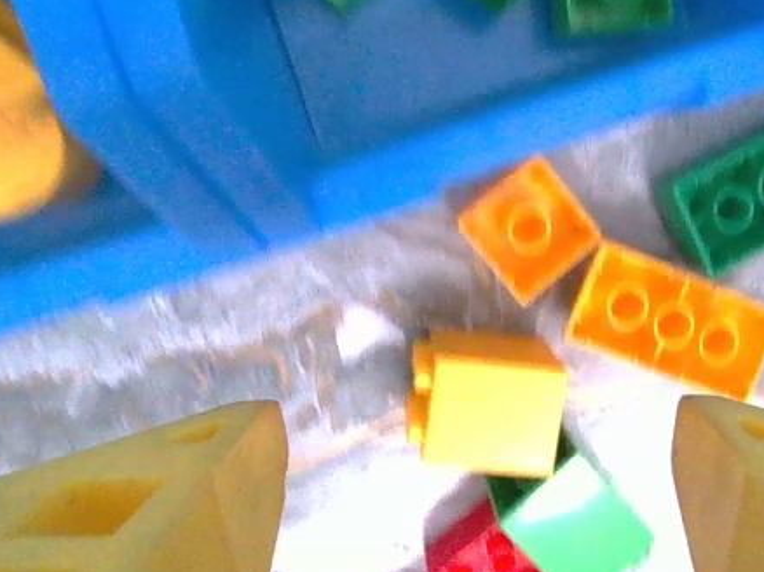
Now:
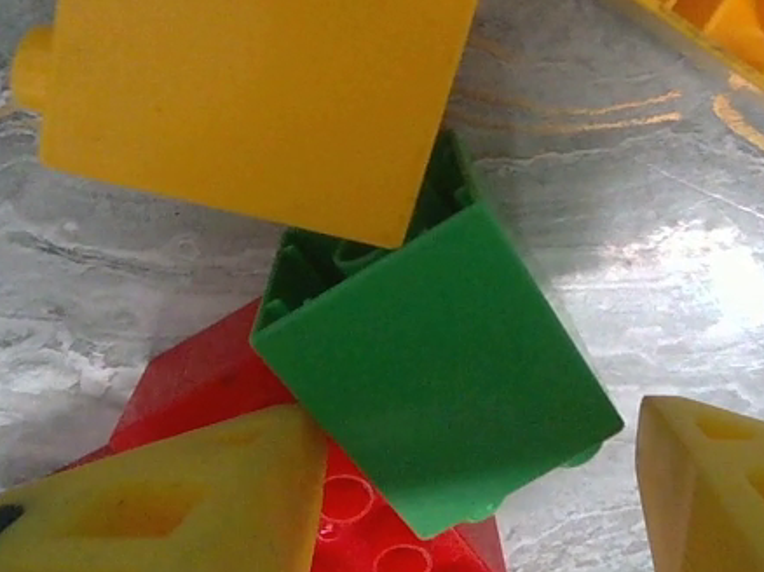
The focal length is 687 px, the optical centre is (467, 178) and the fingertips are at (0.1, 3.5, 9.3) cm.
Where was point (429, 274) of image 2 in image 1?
[565, 487]
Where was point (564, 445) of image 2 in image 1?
[630, 555]
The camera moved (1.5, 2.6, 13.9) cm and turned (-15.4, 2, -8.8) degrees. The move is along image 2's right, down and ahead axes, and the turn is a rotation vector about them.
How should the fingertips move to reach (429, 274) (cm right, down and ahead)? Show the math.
In image 1: (565, 487)
Lens distortion: small
Without the rotation = (565, 487) rotated by (15.4, -2, 8.8) degrees = (503, 293)
Parallax in x = 503 - 429 = 74 px
Pixels from centre = 503 - 467 = 36 px
Depth = (focal length × move right - pixels from centre × move ahead) / parallax = (687 × 1.5 - 36 × 13.9) / 74 = (1030.5 - 500.4) / 74 = 530.1 / 74 = 7.2 cm
Right of the camera = (x - centre x) × depth / focal length = (429 - 467) × 7.2 / 687 = -0.4 cm
Down from the camera = (y - centre y) × depth / focal length = (274 - 178) × 7.2 / 687 = 1.0 cm
Offset = (right, down, depth) - fingertips = (-0.4, 1.0, 7.2) - (0.1, 3.5, 9.3) = (-0.5, -2.5, -2.1) cm
Between the fingers? no
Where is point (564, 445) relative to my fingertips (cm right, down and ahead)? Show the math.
In image 1: (630, 555)
Lens distortion: too large to triangulate
Depth by eye ≈ 8.8 cm
Right of the camera = (x - centre x) × depth / focal length = (564 - 467) × 8.8 / 687 = 1.2 cm
Down from the camera = (y - centre y) × depth / focal length = (445 - 178) × 8.8 / 687 = 3.4 cm
Offset = (right, down, depth) - fingertips = (1.2, 3.4, 8.8) - (0.1, 3.5, 9.3) = (1.1, -0.1, -0.5) cm
Between the fingers? yes
